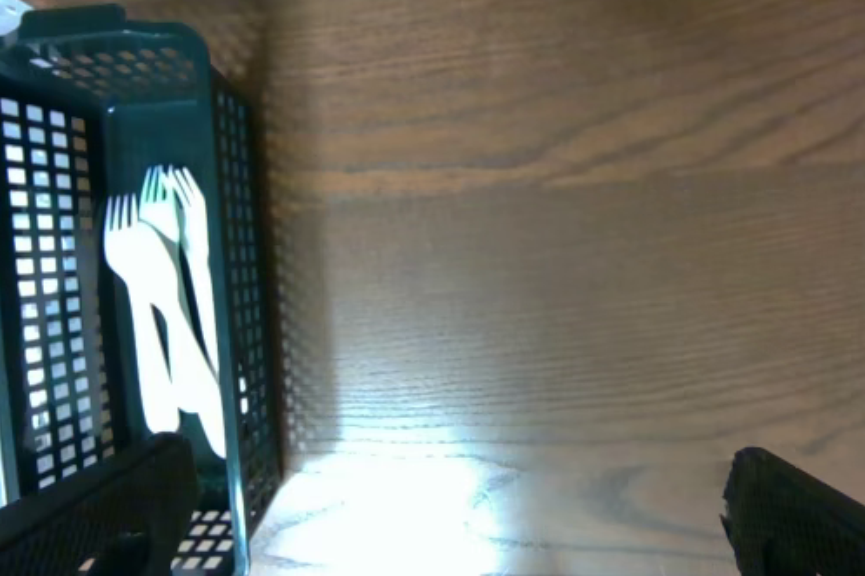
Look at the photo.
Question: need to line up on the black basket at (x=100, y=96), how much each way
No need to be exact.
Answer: It needs 22 cm to the left and 3 cm up.

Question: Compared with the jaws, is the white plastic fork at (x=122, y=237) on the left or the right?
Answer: It's left for the white plastic fork at (x=122, y=237).

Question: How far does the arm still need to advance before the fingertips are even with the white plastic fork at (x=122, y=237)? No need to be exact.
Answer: 26 cm from the fingertips.

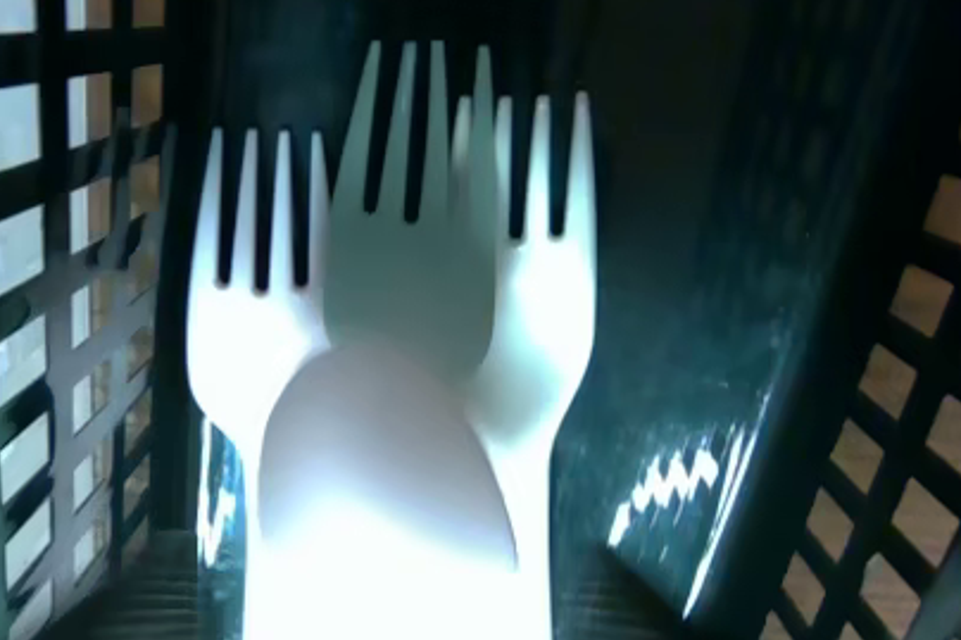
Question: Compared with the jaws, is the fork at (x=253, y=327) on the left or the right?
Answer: It's left for the fork at (x=253, y=327).

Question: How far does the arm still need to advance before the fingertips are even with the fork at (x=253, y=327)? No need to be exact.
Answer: 3 cm from the fingertips.

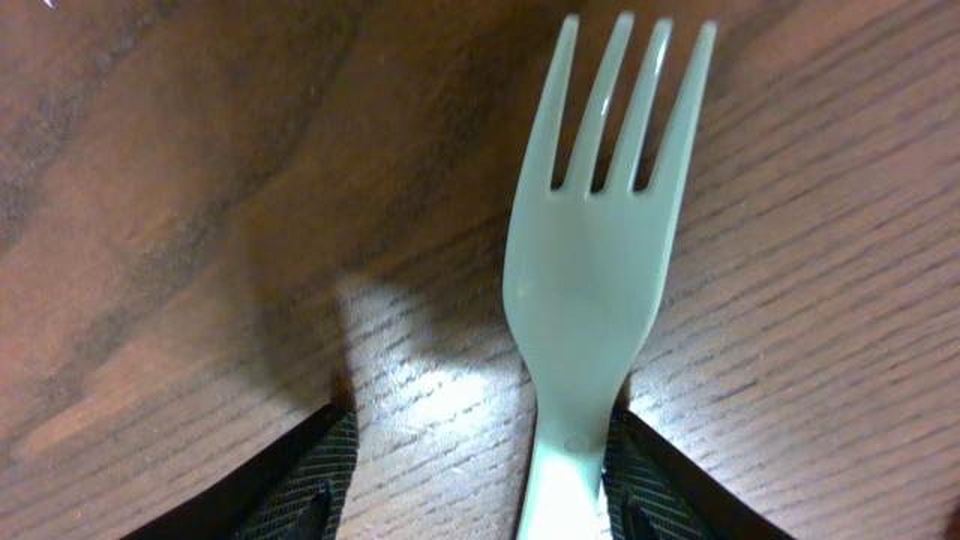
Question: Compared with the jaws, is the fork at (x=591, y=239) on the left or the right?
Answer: It's right for the fork at (x=591, y=239).

